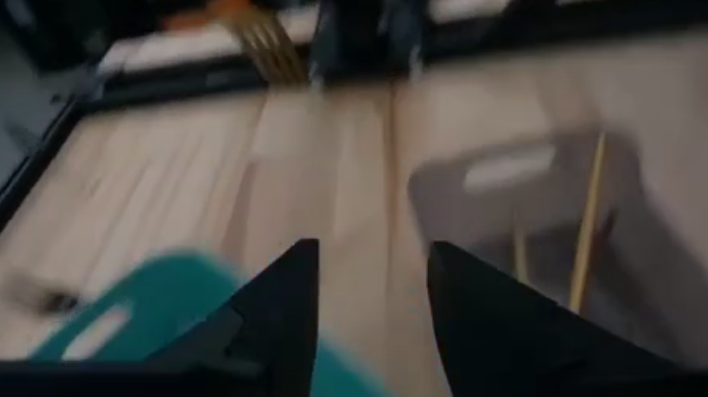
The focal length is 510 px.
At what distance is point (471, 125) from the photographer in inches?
18.36

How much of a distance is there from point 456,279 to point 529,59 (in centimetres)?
48.6

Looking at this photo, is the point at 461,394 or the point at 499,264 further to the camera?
the point at 499,264

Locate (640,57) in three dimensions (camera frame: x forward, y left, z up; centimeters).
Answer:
(49.0, -27.2, 13.4)

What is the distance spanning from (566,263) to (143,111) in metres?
0.492

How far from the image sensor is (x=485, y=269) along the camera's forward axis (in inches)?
3.59

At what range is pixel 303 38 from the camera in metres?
0.629

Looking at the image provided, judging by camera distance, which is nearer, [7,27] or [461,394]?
[461,394]

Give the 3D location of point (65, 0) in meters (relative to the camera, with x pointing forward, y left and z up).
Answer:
(2.521, 1.476, 1.012)

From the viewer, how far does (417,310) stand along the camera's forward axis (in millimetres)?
346

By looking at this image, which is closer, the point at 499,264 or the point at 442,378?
the point at 442,378

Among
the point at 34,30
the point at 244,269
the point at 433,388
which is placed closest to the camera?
the point at 433,388

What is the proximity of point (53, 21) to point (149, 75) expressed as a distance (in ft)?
8.188

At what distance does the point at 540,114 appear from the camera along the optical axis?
1.504 ft

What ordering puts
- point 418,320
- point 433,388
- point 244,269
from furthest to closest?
point 244,269 → point 418,320 → point 433,388

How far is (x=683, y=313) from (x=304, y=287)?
0.309 m

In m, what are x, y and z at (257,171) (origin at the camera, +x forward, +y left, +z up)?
(0.482, 0.092, 0.025)

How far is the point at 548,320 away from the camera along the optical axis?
0.235ft

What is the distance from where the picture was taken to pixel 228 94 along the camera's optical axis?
590 mm

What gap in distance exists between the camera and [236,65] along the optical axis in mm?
608

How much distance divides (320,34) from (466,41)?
0.526 ft

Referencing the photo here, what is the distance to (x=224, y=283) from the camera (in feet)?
1.005
